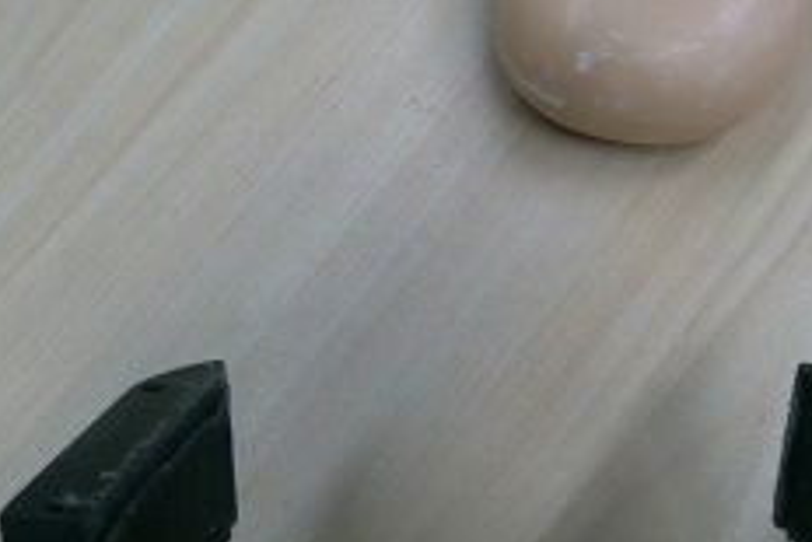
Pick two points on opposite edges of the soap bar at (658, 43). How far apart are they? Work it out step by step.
True size: about 5.0 cm
Edge pixels: (495, 43), (799, 43)
Size in the image = 799 - 495 = 304 px
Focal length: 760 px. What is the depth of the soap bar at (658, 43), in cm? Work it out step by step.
Depth = focal length * true size / size in the image = 760 * 5.0 / 304 = 12.5 cm
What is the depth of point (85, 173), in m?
0.144
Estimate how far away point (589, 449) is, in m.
0.128
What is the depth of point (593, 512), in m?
0.126
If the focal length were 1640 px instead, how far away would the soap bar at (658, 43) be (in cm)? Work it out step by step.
Depth = focal length * true size / size in the image = 1640 * 5.0 / 304 = 27.0 cm
